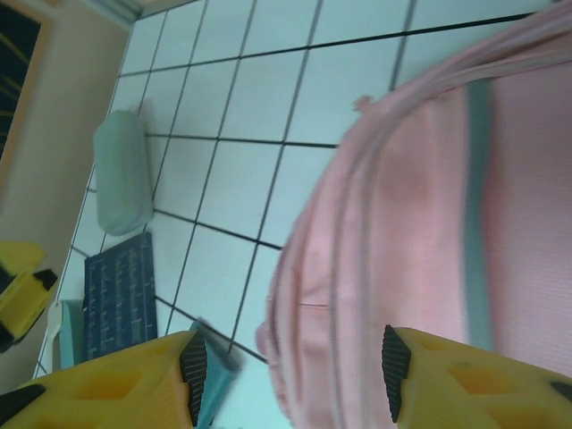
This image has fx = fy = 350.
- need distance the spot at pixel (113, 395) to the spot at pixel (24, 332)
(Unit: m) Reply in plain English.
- 0.337 m
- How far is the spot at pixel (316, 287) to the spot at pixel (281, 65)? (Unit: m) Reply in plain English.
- Roughly 0.246 m.
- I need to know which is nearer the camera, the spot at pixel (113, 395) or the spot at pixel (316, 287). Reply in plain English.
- The spot at pixel (113, 395) is closer to the camera.
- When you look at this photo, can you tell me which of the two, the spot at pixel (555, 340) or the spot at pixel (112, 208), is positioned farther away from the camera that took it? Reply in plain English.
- The spot at pixel (112, 208) is further away.
